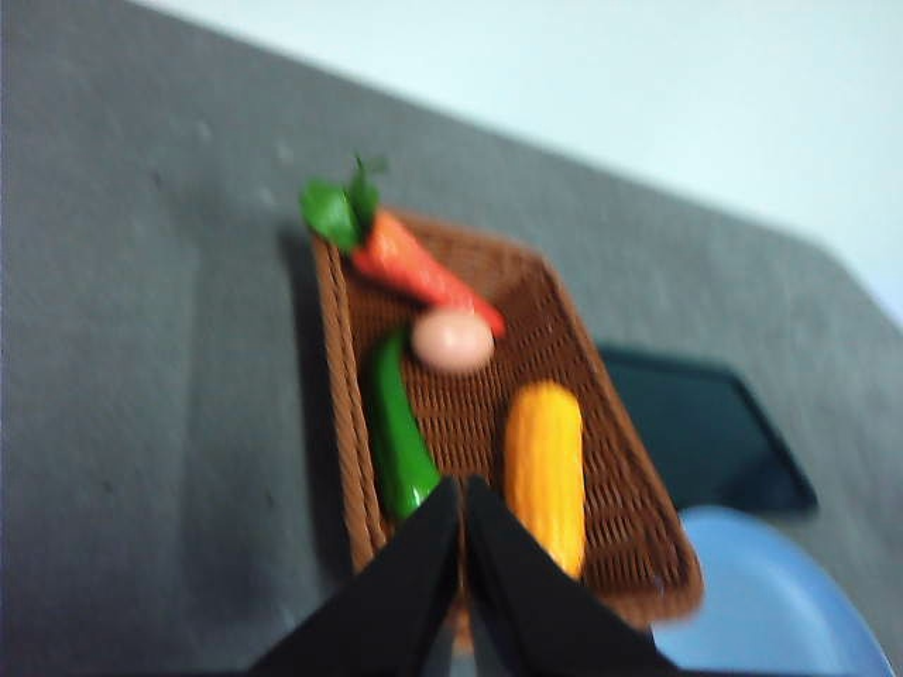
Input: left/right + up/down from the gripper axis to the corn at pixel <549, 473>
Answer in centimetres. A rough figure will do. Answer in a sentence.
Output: In the end effector's frame, pointing the fingers straight at the corn at pixel <549, 473> calls for a shift of 5 cm right and 12 cm down.
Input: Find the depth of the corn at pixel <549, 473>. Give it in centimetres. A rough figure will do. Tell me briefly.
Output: Around 36 cm.
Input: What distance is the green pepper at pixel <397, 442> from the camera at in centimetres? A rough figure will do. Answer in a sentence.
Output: It's about 34 cm away.
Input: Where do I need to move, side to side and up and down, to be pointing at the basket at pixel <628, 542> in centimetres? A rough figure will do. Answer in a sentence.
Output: 10 cm right and 17 cm down should do it.
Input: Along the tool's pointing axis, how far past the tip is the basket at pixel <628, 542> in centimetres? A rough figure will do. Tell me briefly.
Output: 20 cm along the approach axis.
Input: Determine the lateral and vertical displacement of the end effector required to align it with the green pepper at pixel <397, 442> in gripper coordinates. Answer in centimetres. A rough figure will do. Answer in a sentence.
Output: Aligning the claw with the green pepper at pixel <397, 442> in gripper coordinates takes 4 cm left and 10 cm down.
